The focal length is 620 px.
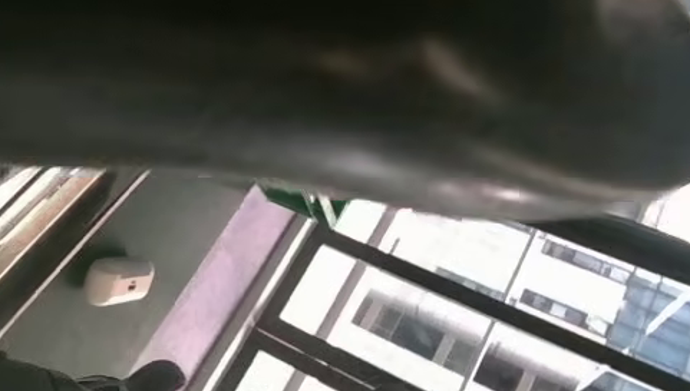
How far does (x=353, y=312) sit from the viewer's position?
2.914 metres

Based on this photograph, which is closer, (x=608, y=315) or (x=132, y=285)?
(x=132, y=285)

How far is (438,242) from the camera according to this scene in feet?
10.023

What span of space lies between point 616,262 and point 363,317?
3.713ft

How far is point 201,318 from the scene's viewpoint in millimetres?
2419

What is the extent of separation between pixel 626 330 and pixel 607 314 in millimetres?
93

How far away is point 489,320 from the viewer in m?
2.818

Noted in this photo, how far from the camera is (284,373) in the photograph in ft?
9.111

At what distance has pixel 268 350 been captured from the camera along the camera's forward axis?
2.838 metres

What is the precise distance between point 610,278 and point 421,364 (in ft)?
2.968

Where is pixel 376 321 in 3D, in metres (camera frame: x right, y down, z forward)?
(0.140, 0.588, 2.883)

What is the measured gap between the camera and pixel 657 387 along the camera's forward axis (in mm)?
2578

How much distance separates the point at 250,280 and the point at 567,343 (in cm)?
137.6

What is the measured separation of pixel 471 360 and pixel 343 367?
0.553 meters

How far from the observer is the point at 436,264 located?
2994 mm

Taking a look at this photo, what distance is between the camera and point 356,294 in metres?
2.966

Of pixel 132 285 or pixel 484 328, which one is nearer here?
pixel 132 285

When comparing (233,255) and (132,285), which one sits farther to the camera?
(233,255)

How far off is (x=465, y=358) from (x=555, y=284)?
527 millimetres

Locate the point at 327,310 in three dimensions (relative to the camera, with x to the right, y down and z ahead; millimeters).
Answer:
(-87, 548, 2935)

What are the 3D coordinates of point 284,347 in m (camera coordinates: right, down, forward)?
(-0.281, 0.704, 2.808)
